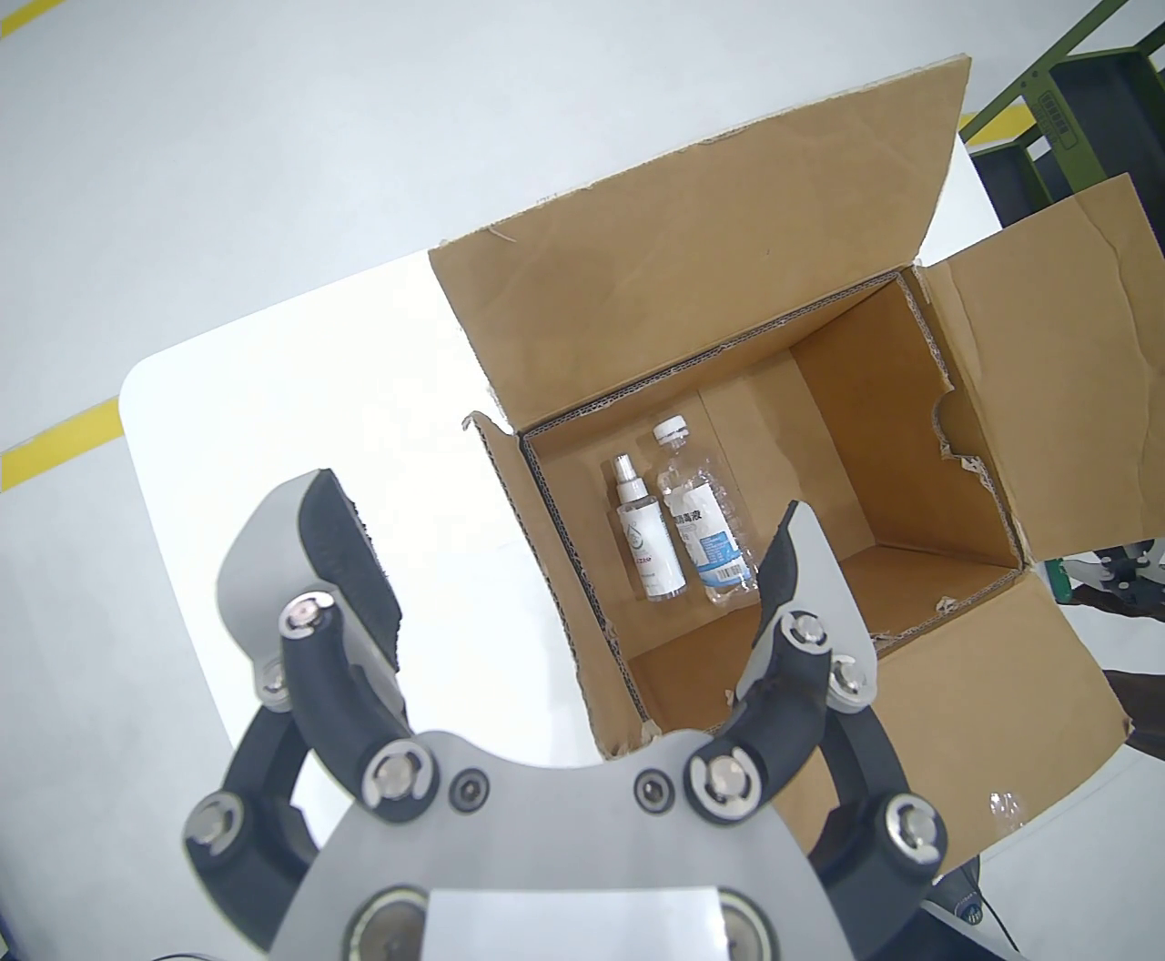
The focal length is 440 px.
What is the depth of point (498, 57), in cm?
109.7
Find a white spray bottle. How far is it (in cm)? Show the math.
Position in the image: (648, 546)
Edge pixels: (619, 455), (669, 597)
Apparent span = √((669 − 619)² + (597 − 455)²) = 151 px
Physical span ≈ 13.9 cm
Depth = focal length × physical span ÷ apparent span = 440 × 13.9 ÷ 151 = 40.5 cm
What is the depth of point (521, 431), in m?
0.283
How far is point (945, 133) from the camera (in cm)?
22.1
